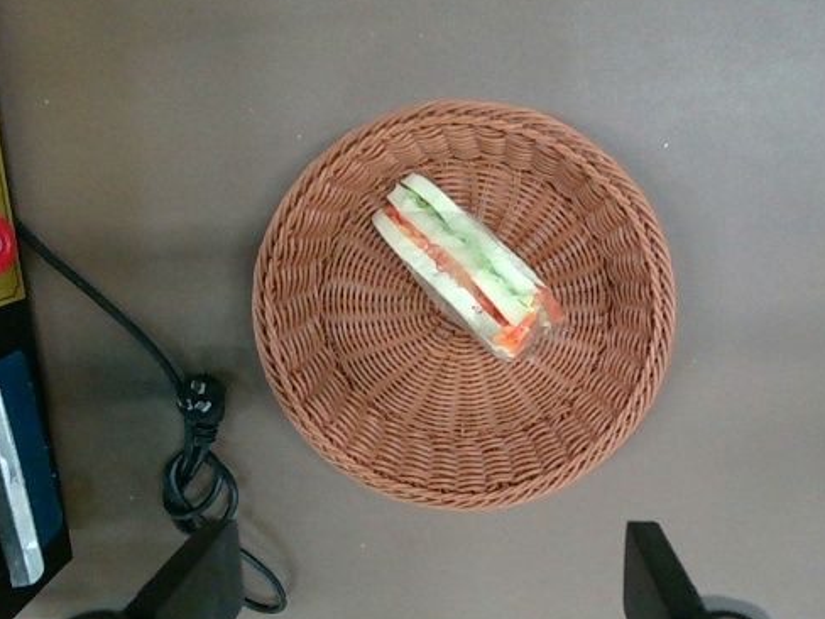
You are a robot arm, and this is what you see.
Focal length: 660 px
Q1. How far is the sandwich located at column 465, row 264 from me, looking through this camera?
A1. 15.8 inches

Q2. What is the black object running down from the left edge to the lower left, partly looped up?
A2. A power cord with a plug

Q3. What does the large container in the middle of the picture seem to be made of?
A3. It seems to be made of woven wicker or a wicker-like material.

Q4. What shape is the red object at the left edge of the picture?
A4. Round

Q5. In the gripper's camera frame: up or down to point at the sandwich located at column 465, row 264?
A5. up

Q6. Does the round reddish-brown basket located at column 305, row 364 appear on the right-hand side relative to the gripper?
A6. no

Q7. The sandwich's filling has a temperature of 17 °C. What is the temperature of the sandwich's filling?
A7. The sandwich's filling is at 17 °C.

